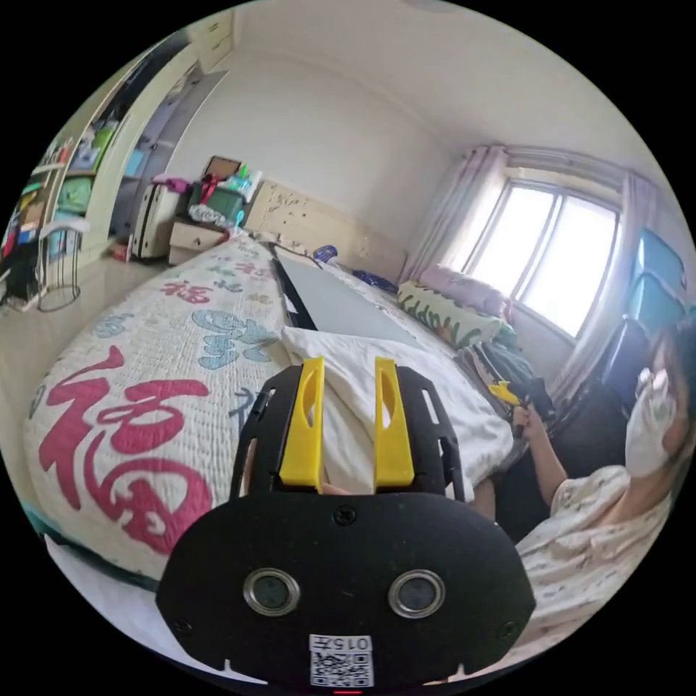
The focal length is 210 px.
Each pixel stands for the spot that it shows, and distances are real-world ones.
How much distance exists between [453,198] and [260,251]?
2616 millimetres

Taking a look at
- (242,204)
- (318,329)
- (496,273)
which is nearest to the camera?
(318,329)

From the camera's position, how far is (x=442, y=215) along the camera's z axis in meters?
2.327

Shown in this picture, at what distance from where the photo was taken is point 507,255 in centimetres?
190.3

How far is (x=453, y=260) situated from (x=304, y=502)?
2803mm

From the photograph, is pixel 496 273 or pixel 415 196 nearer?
pixel 496 273

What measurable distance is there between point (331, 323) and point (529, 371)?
0.989 metres

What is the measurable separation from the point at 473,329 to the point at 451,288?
0.547 m

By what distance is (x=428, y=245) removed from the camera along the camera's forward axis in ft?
8.142

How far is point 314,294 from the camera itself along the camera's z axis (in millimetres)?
796

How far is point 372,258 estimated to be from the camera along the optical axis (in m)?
2.825

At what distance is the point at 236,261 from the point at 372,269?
2.331 m

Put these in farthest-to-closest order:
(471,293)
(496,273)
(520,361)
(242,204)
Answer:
(496,273), (242,204), (471,293), (520,361)

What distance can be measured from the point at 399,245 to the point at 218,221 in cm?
250.3

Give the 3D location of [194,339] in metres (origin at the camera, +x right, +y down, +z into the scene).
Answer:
(-0.258, -0.015, 0.289)

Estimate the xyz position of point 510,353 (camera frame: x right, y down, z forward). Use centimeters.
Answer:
(88.2, 2.5, 90.1)

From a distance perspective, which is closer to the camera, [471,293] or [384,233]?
[471,293]

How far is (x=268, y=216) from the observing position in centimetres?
205.1

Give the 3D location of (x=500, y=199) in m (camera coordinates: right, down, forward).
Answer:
(2.085, -2.073, 1.890)

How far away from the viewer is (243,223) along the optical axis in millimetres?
1965

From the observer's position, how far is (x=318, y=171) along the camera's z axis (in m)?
2.036

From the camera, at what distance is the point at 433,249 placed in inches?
94.03
